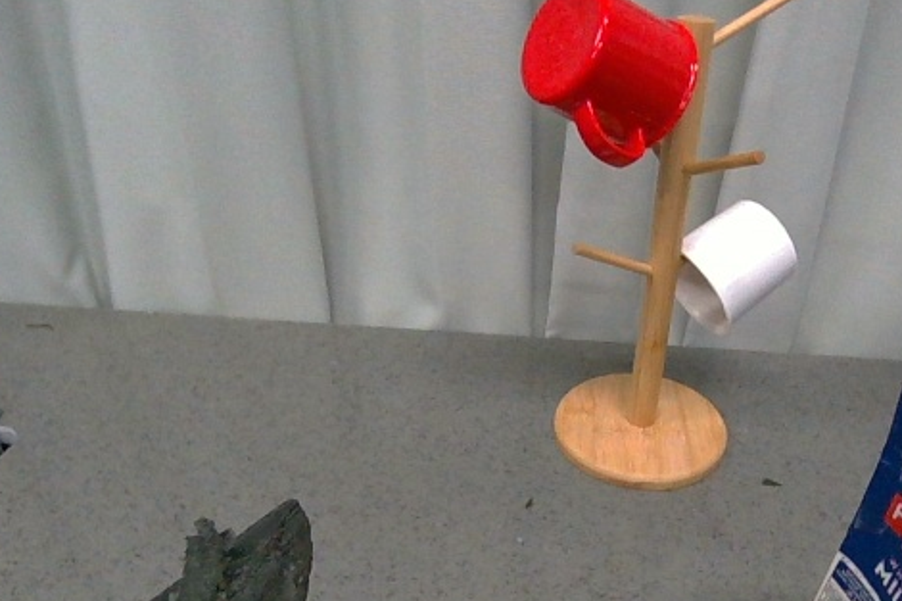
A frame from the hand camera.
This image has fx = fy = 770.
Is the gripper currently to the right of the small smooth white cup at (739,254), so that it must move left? No.
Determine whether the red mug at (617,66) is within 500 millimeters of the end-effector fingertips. Yes.
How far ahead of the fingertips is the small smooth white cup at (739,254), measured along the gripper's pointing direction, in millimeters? 396
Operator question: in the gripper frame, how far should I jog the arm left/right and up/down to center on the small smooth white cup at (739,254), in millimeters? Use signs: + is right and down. (111, 106)
